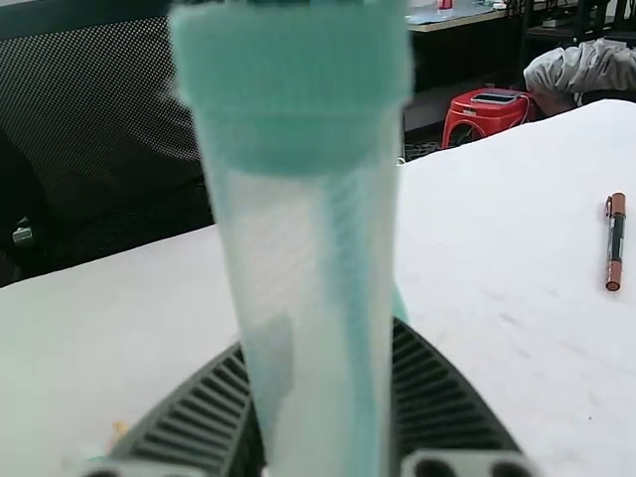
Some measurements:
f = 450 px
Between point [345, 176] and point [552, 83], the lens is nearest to point [345, 176].
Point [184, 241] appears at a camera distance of 0.458 metres.
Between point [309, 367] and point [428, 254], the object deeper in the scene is point [428, 254].
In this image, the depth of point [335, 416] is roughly 0.143 metres.
